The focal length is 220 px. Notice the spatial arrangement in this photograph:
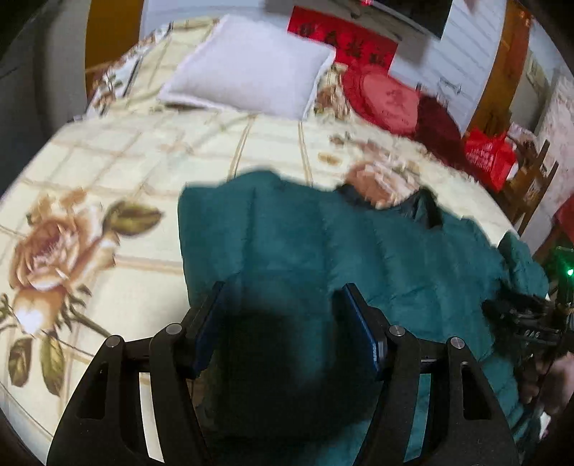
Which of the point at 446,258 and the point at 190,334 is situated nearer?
the point at 190,334

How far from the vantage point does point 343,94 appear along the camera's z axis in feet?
2.403

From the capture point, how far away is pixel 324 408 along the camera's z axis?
79 millimetres

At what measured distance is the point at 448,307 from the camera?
0.416ft

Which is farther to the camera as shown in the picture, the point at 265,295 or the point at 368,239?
the point at 368,239

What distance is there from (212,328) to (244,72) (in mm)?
569

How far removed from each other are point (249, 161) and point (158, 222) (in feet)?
0.541

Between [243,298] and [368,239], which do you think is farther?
[368,239]

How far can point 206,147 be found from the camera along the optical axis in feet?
1.030

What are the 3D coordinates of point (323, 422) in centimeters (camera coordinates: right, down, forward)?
(1.8, 8.7, 7.4)

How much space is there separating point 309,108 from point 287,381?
24.52 inches

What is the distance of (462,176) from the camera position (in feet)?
1.976

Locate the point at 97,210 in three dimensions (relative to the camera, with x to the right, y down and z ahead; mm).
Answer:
(-221, -29, 190)

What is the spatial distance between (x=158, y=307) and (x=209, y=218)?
0.276 feet

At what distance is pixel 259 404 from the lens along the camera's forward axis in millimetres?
76

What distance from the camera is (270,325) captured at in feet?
0.330

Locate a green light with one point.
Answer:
(569, 272)

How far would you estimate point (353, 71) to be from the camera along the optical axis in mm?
707
